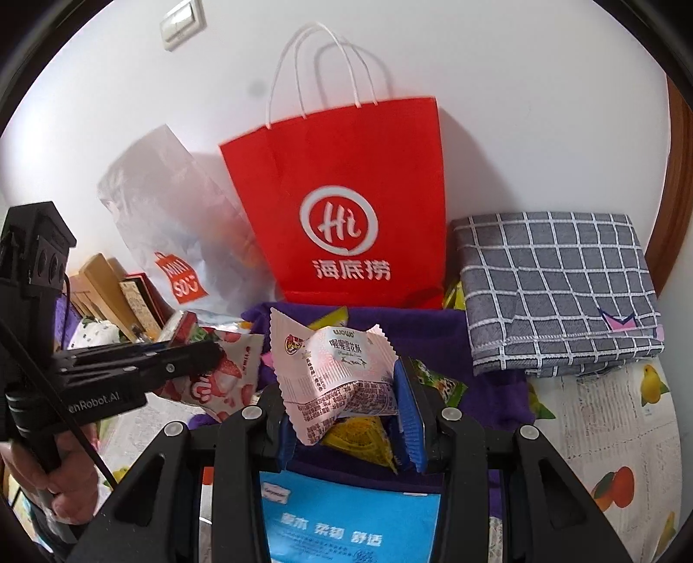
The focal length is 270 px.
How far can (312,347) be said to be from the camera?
10.2 cm

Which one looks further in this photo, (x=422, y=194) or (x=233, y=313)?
(x=233, y=313)

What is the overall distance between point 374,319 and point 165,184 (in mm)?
324

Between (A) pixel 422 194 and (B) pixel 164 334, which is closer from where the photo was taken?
(A) pixel 422 194

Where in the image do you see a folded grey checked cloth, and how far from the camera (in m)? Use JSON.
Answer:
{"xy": [559, 290], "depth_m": 0.263}

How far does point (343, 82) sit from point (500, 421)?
0.420 meters

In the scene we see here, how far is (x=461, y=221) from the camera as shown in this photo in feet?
1.171

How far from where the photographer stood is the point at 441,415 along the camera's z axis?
0.076m

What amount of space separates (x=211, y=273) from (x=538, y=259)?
1.479ft

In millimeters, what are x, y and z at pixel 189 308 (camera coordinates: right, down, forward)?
(-272, 23, 389)

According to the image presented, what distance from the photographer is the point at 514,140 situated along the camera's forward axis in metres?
0.261

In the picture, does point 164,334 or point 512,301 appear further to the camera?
point 164,334

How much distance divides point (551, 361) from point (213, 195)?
0.458 m

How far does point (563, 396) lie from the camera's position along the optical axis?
220mm

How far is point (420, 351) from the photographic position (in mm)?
313

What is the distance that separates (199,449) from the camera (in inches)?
2.42

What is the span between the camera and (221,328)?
0.418 meters

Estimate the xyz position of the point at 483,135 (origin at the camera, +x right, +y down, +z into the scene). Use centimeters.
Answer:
(17.0, -20.7, 27.1)
